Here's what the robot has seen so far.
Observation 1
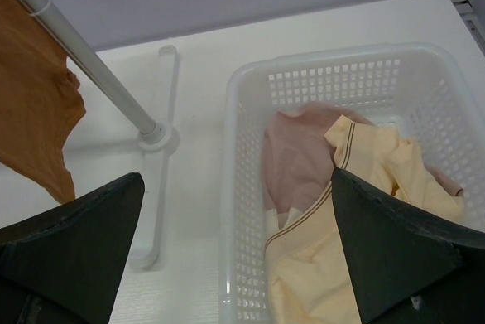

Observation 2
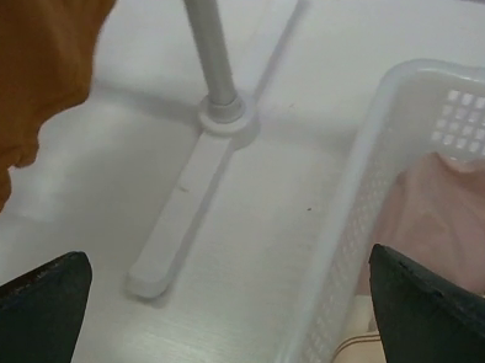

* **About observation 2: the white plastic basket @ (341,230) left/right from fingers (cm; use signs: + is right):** 6.6
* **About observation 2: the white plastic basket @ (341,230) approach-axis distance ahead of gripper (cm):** 9.8
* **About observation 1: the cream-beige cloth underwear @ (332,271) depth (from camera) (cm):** 32.0
